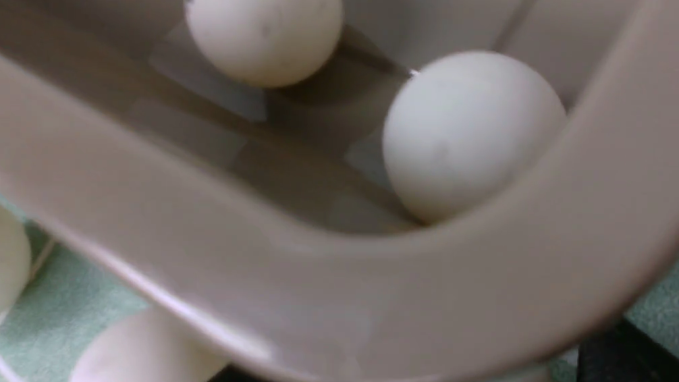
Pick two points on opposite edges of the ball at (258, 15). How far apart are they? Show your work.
Actual size ≈ 3.7 cm
Opposite edges: (185, 15), (343, 15)
Apparent size = 343 − 185 = 158 px
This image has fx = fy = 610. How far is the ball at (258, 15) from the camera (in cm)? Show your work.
Distance from the camera = focal length × actual size / apparent size = 610 × 3.7 / 158 = 14.3 cm
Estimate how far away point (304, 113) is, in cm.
17.8
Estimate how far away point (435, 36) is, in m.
0.18
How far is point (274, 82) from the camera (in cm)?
15.7
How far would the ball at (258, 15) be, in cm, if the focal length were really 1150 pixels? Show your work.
Distance from the camera = focal length × actual size / apparent size = 1150 × 3.7 / 158 = 26.9 cm
